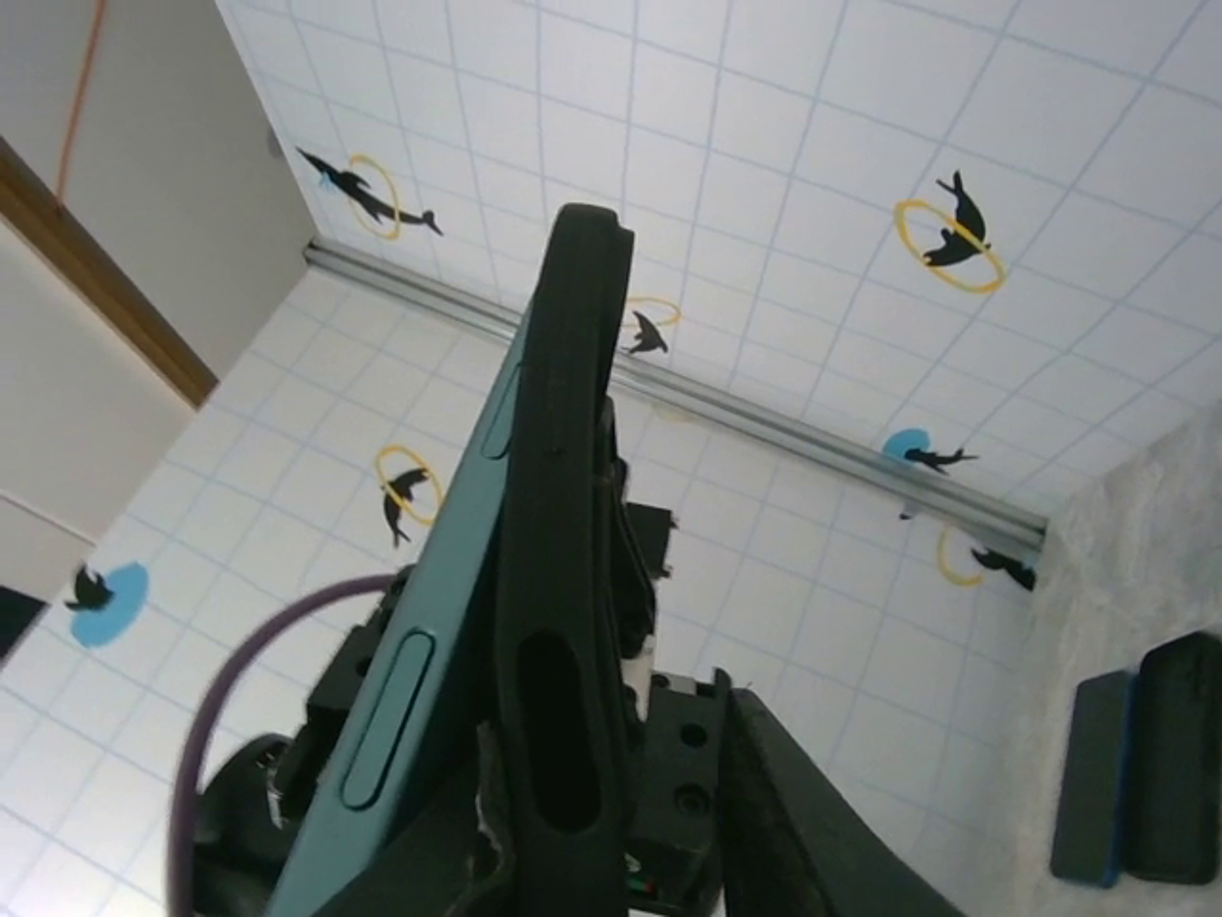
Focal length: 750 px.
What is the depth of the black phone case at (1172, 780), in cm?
46.1
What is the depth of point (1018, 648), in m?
0.800
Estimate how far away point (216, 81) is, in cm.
184.0
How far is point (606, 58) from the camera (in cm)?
56.7
